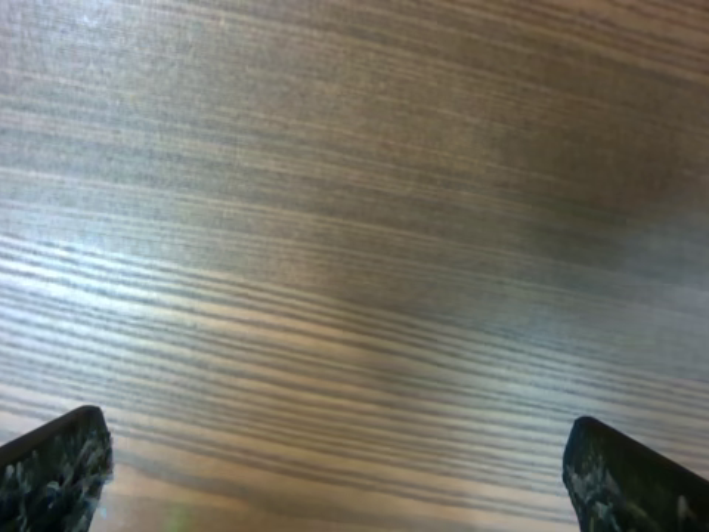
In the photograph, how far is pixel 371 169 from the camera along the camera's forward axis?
0.606 feet

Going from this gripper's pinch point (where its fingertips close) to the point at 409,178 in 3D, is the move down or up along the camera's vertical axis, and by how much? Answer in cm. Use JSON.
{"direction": "up", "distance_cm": 6.8}

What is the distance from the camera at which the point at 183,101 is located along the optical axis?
0.170m

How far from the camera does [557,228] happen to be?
20.0 centimetres

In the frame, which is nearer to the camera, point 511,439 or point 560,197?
point 560,197

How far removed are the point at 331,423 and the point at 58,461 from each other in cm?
17.7

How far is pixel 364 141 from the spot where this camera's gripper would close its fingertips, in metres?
0.117

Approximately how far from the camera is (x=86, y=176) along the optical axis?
7.08 inches

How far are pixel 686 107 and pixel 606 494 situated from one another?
161 mm

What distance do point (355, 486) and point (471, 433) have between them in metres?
0.072

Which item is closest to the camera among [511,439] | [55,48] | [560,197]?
[55,48]

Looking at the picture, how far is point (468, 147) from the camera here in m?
0.183

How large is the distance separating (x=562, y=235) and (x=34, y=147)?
0.210 metres

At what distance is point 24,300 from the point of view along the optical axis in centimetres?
20.3

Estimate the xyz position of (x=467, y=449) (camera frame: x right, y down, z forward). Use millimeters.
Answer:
(61, 99, 258)

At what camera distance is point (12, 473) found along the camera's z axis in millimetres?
67

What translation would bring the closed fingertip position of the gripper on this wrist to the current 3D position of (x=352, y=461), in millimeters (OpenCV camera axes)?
(2, 72, 163)

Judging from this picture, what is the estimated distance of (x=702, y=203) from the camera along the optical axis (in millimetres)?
199

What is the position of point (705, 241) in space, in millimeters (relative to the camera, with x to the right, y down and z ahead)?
(150, -10, 207)

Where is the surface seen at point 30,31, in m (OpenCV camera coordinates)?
(-0.109, -0.079, 0.157)

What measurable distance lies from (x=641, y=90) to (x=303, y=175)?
12.9 centimetres

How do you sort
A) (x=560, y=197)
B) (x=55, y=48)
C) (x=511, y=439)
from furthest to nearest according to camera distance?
(x=511, y=439)
(x=560, y=197)
(x=55, y=48)

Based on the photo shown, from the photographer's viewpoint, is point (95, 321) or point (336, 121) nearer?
point (336, 121)

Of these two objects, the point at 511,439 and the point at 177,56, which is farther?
the point at 511,439

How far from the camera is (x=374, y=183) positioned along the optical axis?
18.7 cm

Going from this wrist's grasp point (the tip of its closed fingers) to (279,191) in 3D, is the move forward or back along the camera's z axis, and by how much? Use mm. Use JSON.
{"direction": "forward", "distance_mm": 92}

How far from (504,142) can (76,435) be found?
0.540 ft
